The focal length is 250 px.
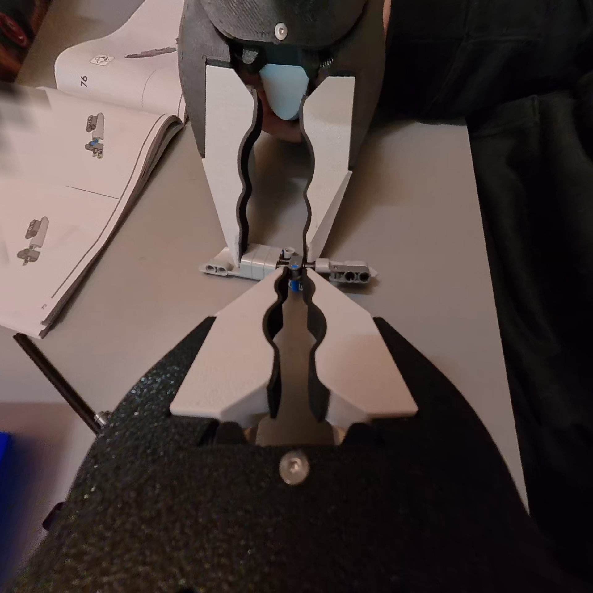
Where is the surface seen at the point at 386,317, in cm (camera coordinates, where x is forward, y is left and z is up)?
(16.0, -5.8, -1.3)

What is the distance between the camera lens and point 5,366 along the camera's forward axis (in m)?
0.15

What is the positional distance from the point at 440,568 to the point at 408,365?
0.04 meters

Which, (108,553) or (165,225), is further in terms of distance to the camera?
(165,225)

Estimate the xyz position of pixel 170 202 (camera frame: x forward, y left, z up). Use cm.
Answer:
(19.1, 9.7, 7.2)

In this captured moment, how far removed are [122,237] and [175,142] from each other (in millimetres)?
97

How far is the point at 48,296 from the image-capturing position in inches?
6.26

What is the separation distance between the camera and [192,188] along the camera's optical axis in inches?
7.69

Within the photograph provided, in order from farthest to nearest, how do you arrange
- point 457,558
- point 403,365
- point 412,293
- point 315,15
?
point 412,293
point 315,15
point 403,365
point 457,558

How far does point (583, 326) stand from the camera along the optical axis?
0.516 ft

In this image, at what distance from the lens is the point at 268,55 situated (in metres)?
0.12

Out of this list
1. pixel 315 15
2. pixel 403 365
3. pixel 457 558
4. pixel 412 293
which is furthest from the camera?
pixel 412 293

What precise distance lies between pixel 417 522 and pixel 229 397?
0.05 m

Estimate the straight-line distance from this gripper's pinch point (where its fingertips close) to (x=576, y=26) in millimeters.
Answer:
268

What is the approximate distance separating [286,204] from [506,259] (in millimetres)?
173

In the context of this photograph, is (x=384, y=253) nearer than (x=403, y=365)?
No

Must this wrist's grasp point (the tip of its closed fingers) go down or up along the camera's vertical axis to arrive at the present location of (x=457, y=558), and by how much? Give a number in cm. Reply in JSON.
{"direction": "down", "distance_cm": 5.6}

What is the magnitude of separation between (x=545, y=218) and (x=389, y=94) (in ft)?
0.50

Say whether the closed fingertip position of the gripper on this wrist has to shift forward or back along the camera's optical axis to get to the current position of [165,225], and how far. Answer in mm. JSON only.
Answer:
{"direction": "forward", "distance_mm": 31}

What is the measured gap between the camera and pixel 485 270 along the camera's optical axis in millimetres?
170

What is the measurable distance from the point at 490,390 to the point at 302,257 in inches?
5.35

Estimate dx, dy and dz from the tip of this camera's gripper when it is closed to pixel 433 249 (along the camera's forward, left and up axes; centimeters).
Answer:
(2.4, -9.7, 1.9)

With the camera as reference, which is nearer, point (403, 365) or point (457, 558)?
point (457, 558)

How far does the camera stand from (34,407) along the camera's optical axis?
14.1 centimetres

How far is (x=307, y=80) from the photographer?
0.445 feet

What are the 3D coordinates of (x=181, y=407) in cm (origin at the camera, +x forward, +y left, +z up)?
(6.5, 3.0, -2.9)

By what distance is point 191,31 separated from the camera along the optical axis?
0.12 meters
